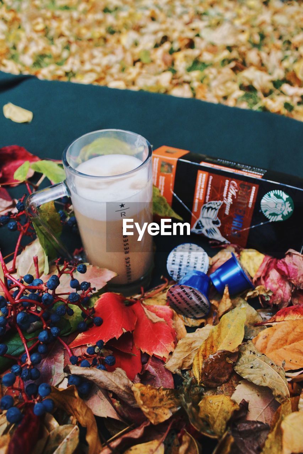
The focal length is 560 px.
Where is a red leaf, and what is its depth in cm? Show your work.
Position in the image: (110, 319)
Opposite edges: (72, 347), (125, 305)
Size in pixels = sqrt((125 - 72)^2 + (347 - 305)^2) = 68 px
Real size ≈ 4.9 cm
Distance from the camera = focal length * real size / size in pixels = 560 * 4.9 / 68 = 40.4 cm
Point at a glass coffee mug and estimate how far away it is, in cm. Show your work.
Position in the image: (107, 201)
Opposite edges: (96, 131), (121, 287)
Size in pixels = sqrt((121 - 96)^2 + (287 - 131)^2) = 158 px
Real size ≈ 12.4 cm
Distance from the camera = focal length * real size / size in pixels = 560 * 12.4 / 158 = 43.9 cm
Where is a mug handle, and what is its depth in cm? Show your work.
Position in the image: (39, 220)
Opposite edges: (43, 189), (58, 256)
Size in pixels = sqrt((58 - 43)^2 + (256 - 189)^2) = 69 px
Real size ≈ 5.3 cm
Distance from the camera = focal length * real size / size in pixels = 560 * 5.3 / 69 = 43.0 cm
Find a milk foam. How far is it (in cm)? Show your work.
Position in the image: (109, 187)
Opposite edges: (71, 196), (147, 173)
Size in pixels = sqrt((147 - 71)^2 + (196 - 173)^2) = 79 px
Real size ≈ 5.9 cm
Distance from the camera = focal length * real size / size in pixels = 560 * 5.9 / 79 = 41.8 cm
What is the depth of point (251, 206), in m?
0.474
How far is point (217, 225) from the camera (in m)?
0.501
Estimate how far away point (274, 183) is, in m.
0.458
